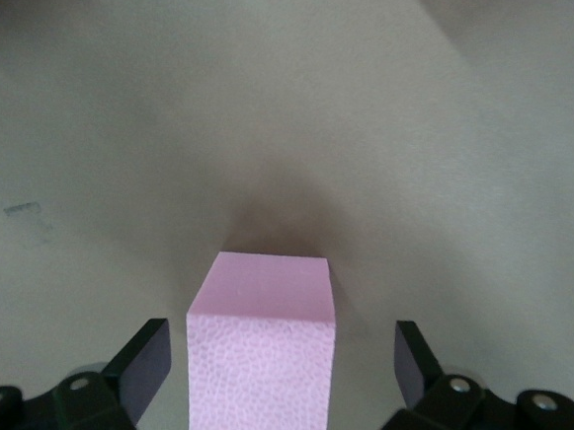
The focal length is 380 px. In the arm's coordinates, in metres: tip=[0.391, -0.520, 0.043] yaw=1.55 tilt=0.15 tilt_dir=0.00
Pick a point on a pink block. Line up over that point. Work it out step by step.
Pink block: at (264, 342)
Going straight down, the gripper lands at: (282, 342)
Error right in the image ≈ -0.006 m
Error up in the image ≈ 0.009 m
Image right, in the arm's axes = (cos(yaw), sin(yaw)) = (cos(1.55), sin(1.55)) = (0.021, 1.000)
Image up, in the arm's axes = (-sin(yaw), cos(yaw)) = (-1.000, 0.021)
Move = error right × image right + error up × image up = -0.006 × (0.021, 1.000) + 0.009 × (-1.000, 0.021) = (-0.009, -0.006) m
Target = tip + move = (0.391, -0.520) + (-0.009, -0.006) = (0.382, -0.526) m
Distance to move = √((-0.009)² + (-0.006)²) = 0.011 m
Lined up before moving (within 0.02 m)? 0.011 < 0.02, so yes
